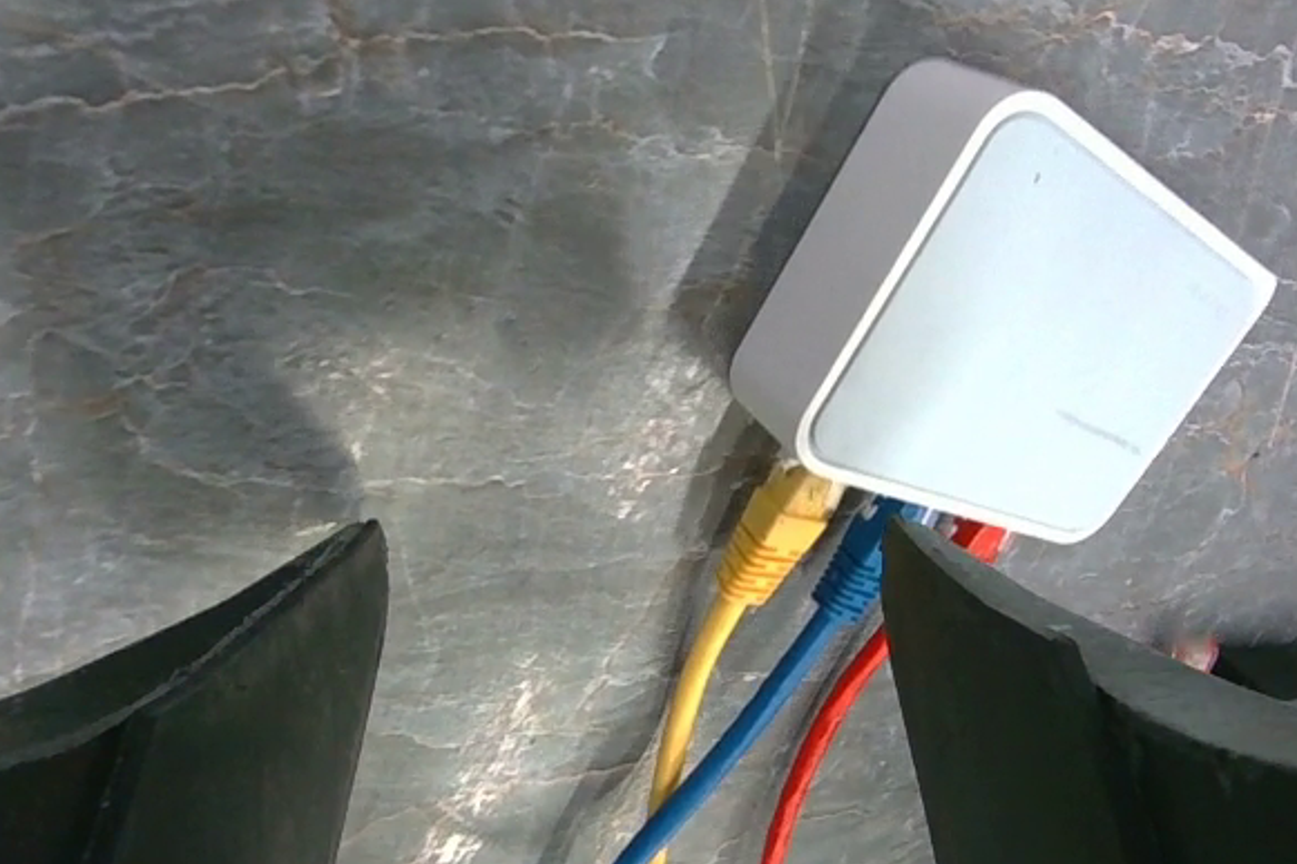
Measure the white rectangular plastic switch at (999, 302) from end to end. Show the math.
Real size ≈ 6.7 cm
Edge pixels: (863, 487), (1114, 148)
Size in pixels = √((1114 − 863)² + (487 − 148)²) = 422 px
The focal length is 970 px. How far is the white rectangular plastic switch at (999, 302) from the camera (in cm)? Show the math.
Depth = focal length × real size / size in pixels = 970 × 6.7 / 422 = 15.4 cm
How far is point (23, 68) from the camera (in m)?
0.106
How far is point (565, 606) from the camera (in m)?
0.186
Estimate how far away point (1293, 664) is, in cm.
36.4
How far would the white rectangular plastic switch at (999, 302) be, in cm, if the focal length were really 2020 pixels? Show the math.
Depth = focal length × real size / size in pixels = 2020 × 6.7 / 422 = 32.1 cm
